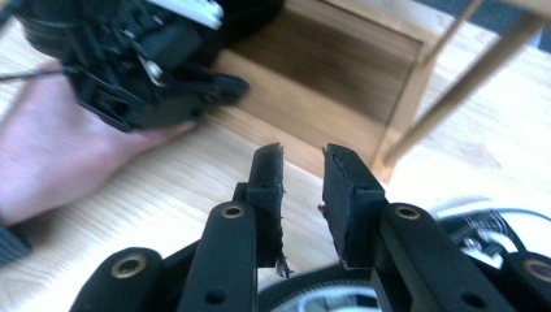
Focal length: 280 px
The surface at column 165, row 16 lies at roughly 153 mm from the camera.
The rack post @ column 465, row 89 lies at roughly 156 mm from the camera.
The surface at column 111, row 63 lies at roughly 152 mm from the camera.
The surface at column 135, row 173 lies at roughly 242 mm from the camera.
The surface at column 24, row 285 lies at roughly 201 mm from the camera.
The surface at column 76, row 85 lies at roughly 149 mm from the camera.
